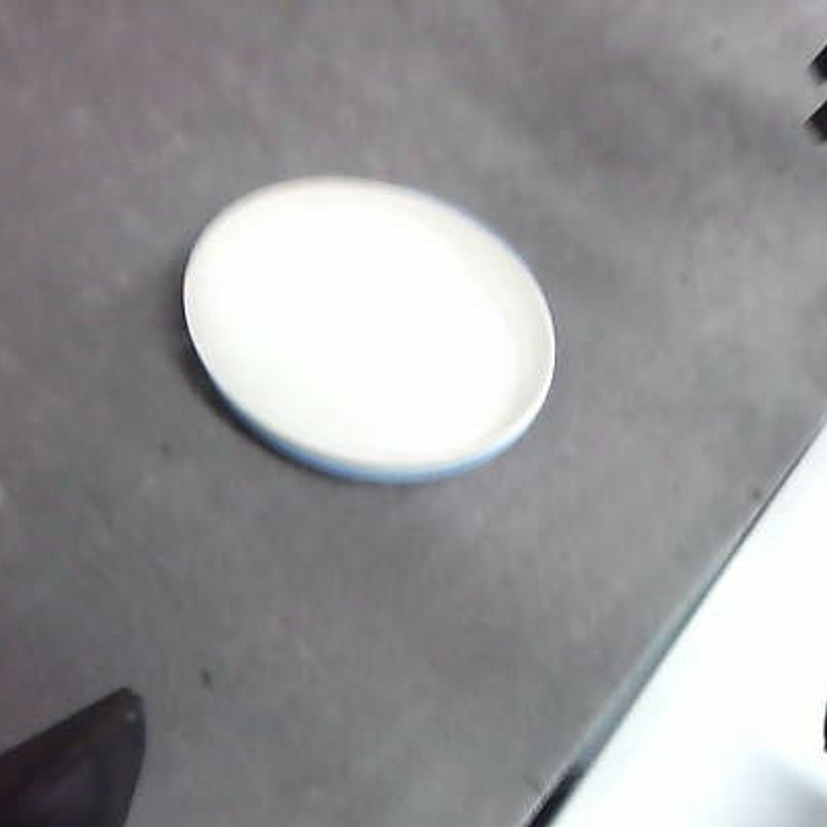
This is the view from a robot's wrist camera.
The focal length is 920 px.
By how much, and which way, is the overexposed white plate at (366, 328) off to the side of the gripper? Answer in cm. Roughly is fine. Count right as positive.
-7
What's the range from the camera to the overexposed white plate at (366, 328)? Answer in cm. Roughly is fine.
53
